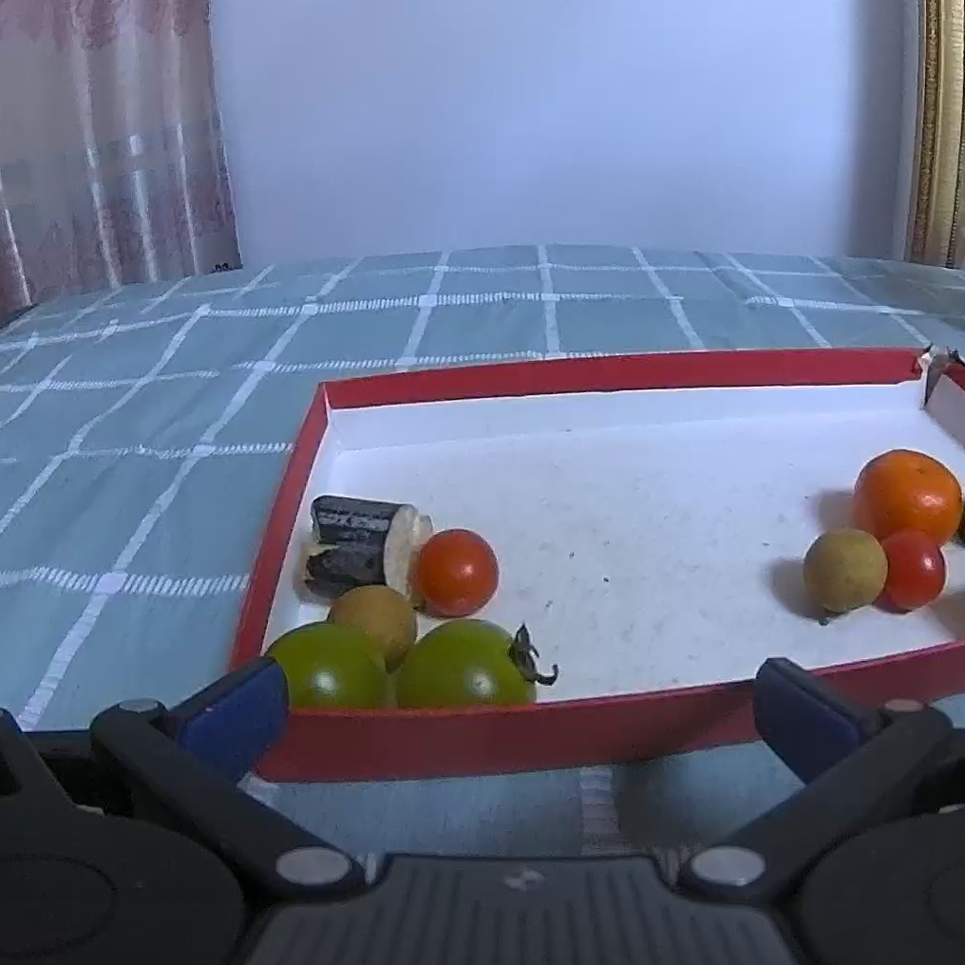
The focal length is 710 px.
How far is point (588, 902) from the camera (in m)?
0.056
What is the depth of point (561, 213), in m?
1.103
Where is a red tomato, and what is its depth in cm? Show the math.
Position in the image: (454, 565)
Opposite edges: (415, 573), (498, 573)
Size in the image = 498 - 415 = 83 px
Physical size: about 2.6 cm
Distance from the camera = focal length * physical size / size in the image = 710 * 2.6 / 83 = 22.2 cm
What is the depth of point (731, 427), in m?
0.325
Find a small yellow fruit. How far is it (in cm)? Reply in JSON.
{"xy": [844, 565], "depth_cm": 20.8}
